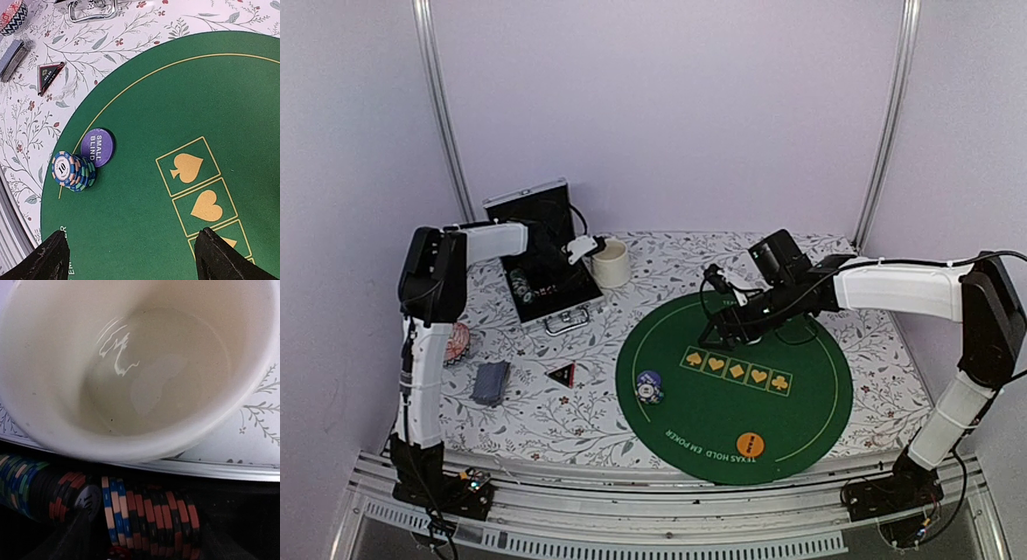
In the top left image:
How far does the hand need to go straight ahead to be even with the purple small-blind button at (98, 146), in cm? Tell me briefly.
About 14.6 cm along the axis.

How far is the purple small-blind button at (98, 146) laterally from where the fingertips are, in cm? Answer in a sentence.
I'd say 3.7 cm to the left.

